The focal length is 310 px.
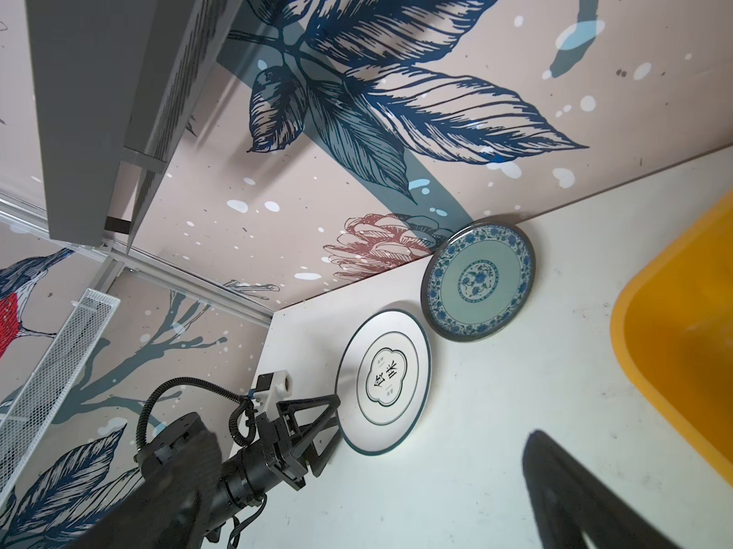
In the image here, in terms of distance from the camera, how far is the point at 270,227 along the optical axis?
20.91 inches

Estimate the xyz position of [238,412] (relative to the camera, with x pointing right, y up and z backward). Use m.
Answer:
(-0.174, -0.176, -0.426)

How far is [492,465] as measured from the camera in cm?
28.9

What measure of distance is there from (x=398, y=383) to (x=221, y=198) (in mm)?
377

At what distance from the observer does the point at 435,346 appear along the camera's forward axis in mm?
392

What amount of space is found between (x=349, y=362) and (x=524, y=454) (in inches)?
15.89

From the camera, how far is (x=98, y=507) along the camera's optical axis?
587 millimetres

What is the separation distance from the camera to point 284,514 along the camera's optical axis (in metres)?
0.472

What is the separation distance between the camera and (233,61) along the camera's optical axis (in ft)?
1.003

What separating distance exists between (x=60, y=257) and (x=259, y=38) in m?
0.634

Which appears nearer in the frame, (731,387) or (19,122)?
(731,387)

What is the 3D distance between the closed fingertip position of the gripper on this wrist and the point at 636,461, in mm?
242

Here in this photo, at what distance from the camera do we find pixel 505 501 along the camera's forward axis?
0.269 m

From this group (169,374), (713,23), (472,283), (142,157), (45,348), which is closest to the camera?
(142,157)

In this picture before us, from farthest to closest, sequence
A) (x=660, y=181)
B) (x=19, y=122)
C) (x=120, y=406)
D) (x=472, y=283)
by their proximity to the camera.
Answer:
(x=120, y=406) > (x=19, y=122) > (x=472, y=283) > (x=660, y=181)

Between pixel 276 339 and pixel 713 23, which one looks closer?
pixel 713 23

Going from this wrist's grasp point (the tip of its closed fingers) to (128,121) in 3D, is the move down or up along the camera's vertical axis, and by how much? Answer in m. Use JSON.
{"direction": "up", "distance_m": 0.125}

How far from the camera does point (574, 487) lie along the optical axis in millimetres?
71

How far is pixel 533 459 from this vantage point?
8.9 centimetres

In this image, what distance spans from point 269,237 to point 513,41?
44.3cm

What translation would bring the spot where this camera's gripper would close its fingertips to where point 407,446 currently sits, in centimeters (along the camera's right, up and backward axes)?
(4.7, -14.0, -27.0)

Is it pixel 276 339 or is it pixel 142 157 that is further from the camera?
pixel 276 339

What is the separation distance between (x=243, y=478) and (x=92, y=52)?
0.394 m

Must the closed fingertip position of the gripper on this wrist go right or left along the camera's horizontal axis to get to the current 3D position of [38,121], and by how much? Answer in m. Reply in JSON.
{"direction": "left", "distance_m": 0.169}

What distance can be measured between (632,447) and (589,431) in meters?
0.027

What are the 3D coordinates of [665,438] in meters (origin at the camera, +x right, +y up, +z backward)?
(0.209, -0.107, -0.213)

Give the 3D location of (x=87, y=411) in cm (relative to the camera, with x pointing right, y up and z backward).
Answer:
(-53.5, -24.7, -60.4)
